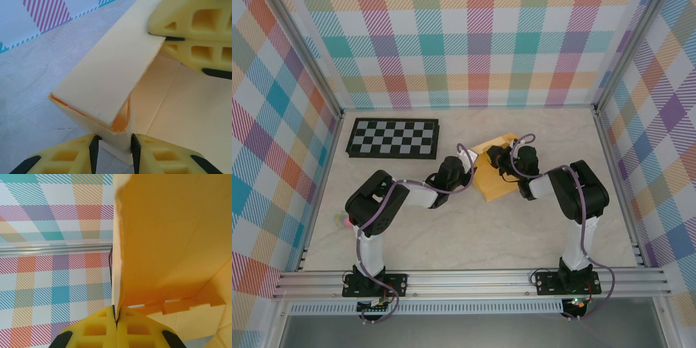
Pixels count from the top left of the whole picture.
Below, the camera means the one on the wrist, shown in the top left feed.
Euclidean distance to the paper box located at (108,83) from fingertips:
4.5 centimetres.
